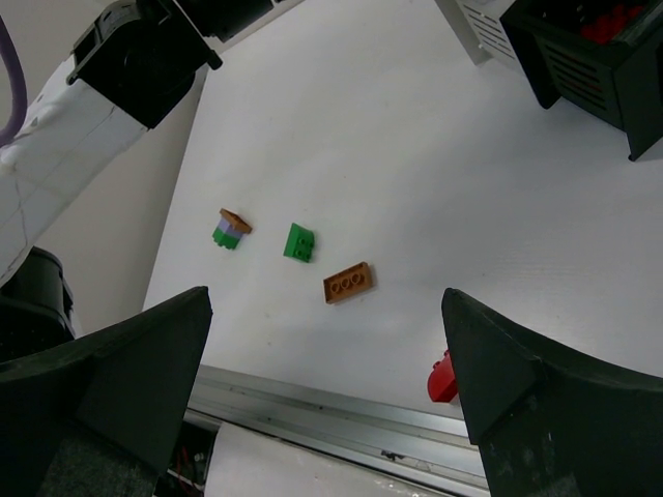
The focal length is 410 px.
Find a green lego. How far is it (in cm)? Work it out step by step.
Position in the image: (300, 243)
Endpoints: (296, 258), (305, 228)
Apparent span = √((305 − 296)² + (258 − 228)²) = 31 px
True span ≈ 4.3 cm
Depth = focal length × true span ÷ apparent span = 410 × 4.3 ÷ 31 = 56.9 cm
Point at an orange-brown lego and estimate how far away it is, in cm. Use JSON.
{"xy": [350, 282], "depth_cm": 48.7}
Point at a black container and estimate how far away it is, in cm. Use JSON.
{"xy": [611, 80], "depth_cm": 26.6}
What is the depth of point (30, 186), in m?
0.281
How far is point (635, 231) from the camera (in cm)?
32.6
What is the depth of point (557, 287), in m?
0.351
